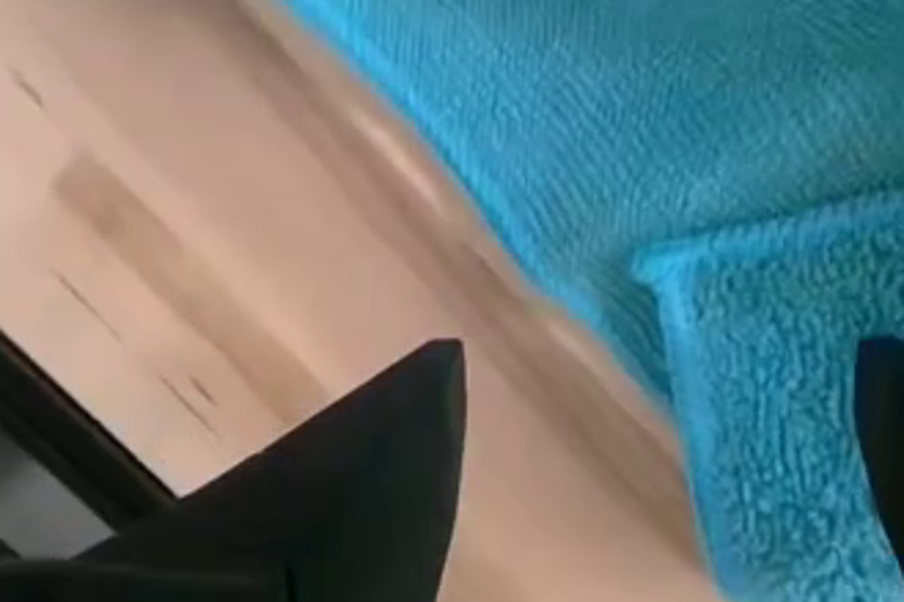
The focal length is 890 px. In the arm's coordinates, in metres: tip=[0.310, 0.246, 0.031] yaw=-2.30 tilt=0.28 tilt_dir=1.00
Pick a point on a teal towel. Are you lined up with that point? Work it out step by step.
Teal towel: at (888, 28)
Where the gripper would land: (702, 282)
Error right in the image ≈ 0.023 m
Error up in the image ≈ 0.038 m
Image right, in the arm's axes = (cos(yaw), sin(yaw)) = (cos(-2.30), sin(-2.30)) = (-0.666, -0.746)
Image up, in the arm's axes = (-sin(yaw), cos(yaw)) = (0.746, -0.666)
Move = error right × image right + error up × image up = 0.023 × (-0.666, -0.746) + 0.038 × (0.746, -0.666) = (0.013, -0.042) m
New position = tip + move = (0.310, 0.246) + (0.013, -0.042) = (0.323, 0.204) m
Length of the move = √(0.013² + (-0.042)²) = 0.044 m
Lined up (within 0.02 m)? 0.044 ≥ 0.02, so no
